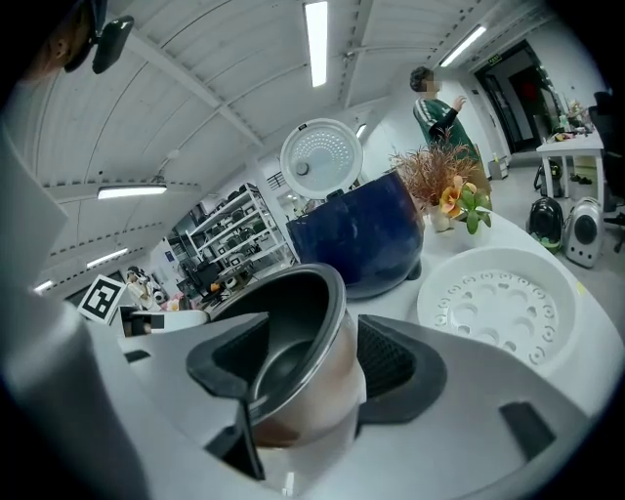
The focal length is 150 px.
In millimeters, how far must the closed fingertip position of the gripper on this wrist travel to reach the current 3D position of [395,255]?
176

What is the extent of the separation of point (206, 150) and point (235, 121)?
2.996 feet

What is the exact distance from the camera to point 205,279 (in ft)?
9.327

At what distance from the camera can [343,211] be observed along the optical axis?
203 millimetres

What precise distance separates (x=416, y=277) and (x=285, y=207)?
8136 mm

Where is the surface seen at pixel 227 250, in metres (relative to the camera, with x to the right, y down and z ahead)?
(-2.000, 0.149, 3.180)

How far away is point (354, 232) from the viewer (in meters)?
0.206

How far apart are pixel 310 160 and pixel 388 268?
15.97 inches

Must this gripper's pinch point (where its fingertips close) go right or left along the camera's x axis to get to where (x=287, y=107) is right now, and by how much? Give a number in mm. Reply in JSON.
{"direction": "left", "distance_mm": 441}

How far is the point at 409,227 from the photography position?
0.699 ft

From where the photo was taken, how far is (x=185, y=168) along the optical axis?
2130 mm

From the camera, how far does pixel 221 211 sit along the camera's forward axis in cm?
279.5

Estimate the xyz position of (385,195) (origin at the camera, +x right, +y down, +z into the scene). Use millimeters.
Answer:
(108, -72, 199)

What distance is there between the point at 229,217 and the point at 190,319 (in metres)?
3.464

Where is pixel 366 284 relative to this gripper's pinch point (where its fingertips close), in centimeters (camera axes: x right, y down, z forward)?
(9.6, 1.3, 12.1)

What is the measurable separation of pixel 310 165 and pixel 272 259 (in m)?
3.404

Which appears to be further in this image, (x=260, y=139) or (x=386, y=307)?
(x=260, y=139)

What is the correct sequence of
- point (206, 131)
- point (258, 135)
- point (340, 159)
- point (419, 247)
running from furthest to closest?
1. point (258, 135)
2. point (206, 131)
3. point (340, 159)
4. point (419, 247)

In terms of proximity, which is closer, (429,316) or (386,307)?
(429,316)

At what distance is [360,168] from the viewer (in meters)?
0.405

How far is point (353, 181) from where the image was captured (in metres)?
0.421

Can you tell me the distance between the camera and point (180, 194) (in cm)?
275.2

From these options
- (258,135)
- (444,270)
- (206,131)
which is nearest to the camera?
(444,270)

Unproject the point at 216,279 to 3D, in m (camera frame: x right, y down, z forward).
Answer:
(-2.144, 0.798, 2.911)

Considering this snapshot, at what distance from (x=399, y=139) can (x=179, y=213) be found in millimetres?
6258

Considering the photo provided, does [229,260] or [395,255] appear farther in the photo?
[229,260]

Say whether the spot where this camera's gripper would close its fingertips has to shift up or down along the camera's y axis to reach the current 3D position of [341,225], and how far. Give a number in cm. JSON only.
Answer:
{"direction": "up", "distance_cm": 8.1}
